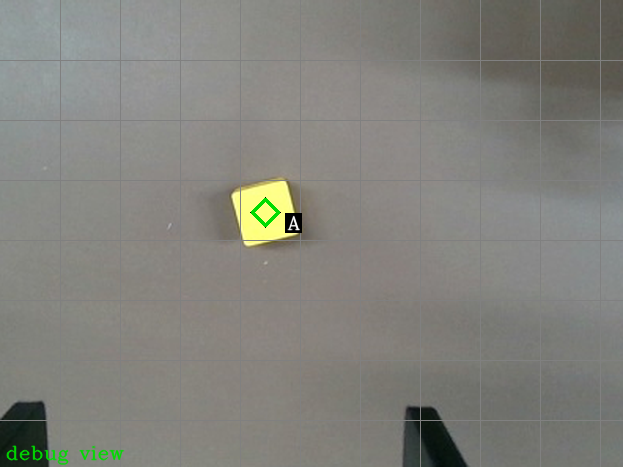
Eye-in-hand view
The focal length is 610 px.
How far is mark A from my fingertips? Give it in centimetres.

~37.5 centimetres

